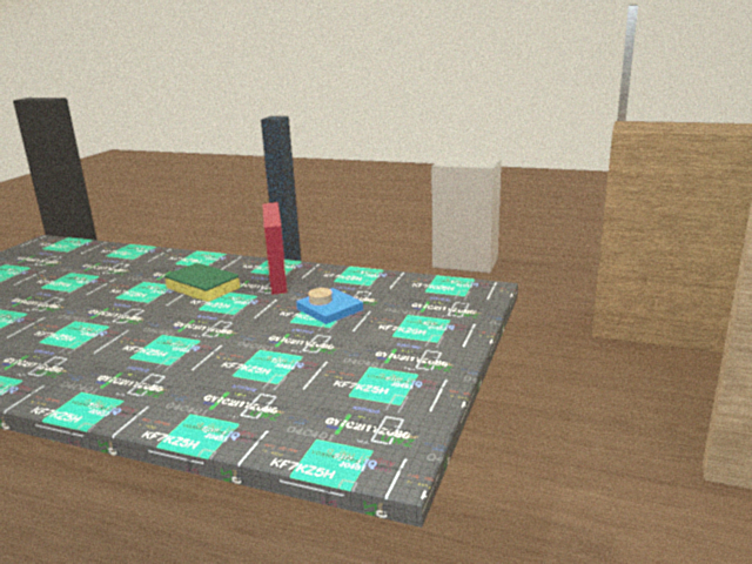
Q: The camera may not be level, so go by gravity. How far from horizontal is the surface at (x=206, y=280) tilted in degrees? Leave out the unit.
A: 0
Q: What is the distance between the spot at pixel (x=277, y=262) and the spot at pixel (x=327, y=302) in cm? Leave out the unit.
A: 13
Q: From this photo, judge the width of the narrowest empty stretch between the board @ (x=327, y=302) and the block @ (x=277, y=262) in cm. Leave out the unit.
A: 7
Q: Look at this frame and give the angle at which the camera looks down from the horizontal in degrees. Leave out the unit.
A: 23
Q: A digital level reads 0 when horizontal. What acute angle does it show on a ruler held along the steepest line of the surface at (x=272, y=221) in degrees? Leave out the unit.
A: 1
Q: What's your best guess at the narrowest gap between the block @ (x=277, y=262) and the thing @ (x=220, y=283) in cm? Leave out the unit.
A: 5
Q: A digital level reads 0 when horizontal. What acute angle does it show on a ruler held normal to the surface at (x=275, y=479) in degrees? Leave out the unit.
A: 1
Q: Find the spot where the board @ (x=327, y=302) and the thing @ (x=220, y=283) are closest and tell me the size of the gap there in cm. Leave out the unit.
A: 15
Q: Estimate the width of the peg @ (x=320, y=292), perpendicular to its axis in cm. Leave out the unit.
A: 4
